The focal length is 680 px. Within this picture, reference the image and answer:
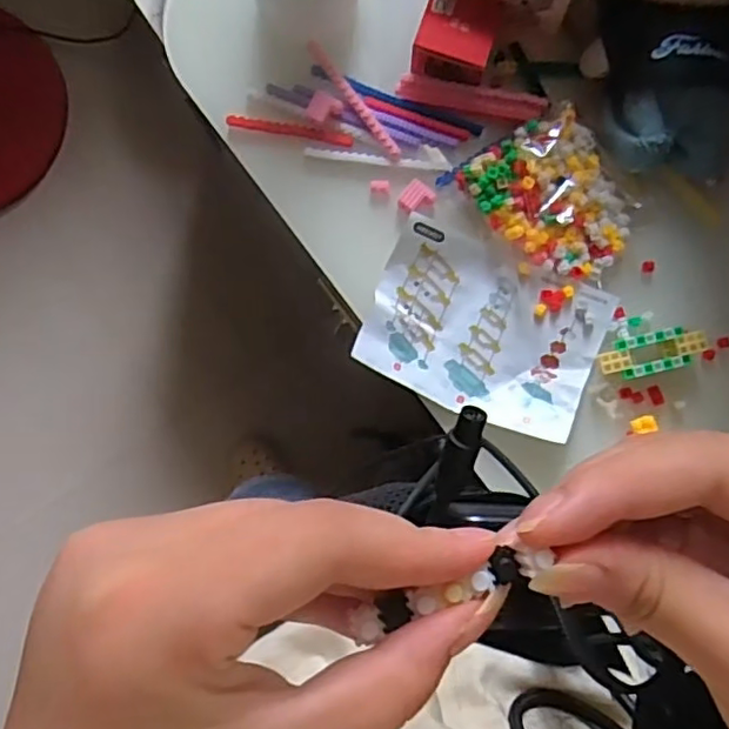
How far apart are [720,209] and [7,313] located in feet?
4.25

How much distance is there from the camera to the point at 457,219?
0.51 metres

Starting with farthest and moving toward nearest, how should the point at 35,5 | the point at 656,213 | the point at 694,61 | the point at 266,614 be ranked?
the point at 35,5, the point at 656,213, the point at 694,61, the point at 266,614

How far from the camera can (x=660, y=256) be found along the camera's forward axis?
1.676 ft

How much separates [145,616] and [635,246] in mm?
476

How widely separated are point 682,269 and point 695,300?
25 millimetres

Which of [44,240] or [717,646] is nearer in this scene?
[717,646]

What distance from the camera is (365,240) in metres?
0.52

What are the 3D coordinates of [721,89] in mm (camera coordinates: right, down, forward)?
(243, -187, 464)

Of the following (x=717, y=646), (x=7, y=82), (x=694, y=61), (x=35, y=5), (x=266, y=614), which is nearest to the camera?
(x=266, y=614)

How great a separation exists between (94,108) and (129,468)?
67.4cm

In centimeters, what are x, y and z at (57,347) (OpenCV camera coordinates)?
(-60.6, -3.4, 134.6)

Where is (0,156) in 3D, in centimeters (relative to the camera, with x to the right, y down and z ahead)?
(-68.6, -39.1, 128.9)

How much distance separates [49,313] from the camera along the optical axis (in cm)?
134.5

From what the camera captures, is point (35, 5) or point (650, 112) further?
point (35, 5)

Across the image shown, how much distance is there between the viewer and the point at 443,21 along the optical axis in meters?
0.47

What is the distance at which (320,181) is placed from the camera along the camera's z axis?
51.5 centimetres

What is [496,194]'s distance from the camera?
48.7 cm

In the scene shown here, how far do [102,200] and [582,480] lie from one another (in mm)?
1316

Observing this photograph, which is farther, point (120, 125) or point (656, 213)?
point (120, 125)

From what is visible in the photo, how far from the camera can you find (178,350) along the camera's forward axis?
51.90 inches

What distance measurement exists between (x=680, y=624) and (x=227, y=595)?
0.10m

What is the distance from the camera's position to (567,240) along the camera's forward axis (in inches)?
19.55
